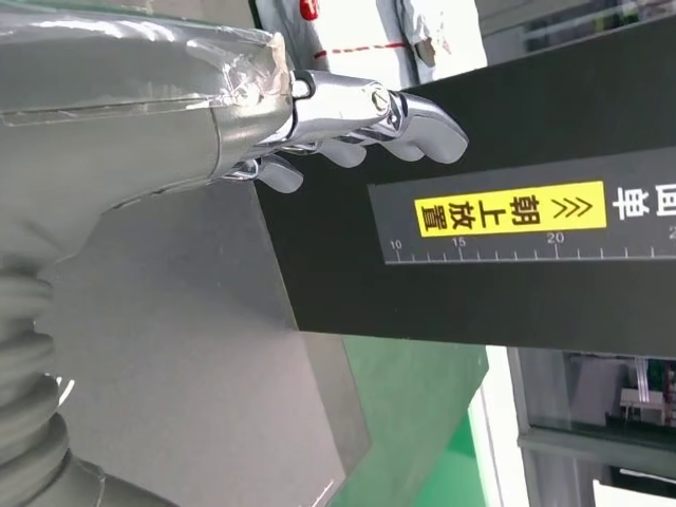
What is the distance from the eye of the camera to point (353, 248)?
0.941ft

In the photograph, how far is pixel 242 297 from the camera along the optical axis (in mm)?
305

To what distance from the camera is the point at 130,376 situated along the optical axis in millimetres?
237

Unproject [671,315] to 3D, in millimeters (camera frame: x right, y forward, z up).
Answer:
(148, 197, -28)

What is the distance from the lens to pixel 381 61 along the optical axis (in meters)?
0.40

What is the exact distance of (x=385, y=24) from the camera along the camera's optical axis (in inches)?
15.94

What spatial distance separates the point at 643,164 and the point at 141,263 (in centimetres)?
24.3

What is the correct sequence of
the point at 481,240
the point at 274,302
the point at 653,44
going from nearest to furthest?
the point at 653,44 → the point at 481,240 → the point at 274,302

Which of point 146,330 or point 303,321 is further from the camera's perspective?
point 303,321

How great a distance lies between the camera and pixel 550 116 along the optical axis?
19.6cm

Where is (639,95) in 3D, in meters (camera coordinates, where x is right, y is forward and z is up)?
(0.119, 0.175, 0.063)

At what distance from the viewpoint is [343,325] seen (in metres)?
0.32

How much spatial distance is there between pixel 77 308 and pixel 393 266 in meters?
0.17

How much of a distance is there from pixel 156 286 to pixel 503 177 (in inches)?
7.50

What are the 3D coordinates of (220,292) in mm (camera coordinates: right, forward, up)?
(-74, 289, -24)

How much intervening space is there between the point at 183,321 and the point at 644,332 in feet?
0.79

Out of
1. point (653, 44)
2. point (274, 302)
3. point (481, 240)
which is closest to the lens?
point (653, 44)

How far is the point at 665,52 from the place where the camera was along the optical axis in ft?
0.54

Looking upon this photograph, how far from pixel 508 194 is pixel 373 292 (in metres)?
0.11

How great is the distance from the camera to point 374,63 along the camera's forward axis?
0.39 meters

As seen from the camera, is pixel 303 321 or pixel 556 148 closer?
pixel 556 148

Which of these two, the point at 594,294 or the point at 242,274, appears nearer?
the point at 594,294

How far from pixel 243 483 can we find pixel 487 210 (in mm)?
230
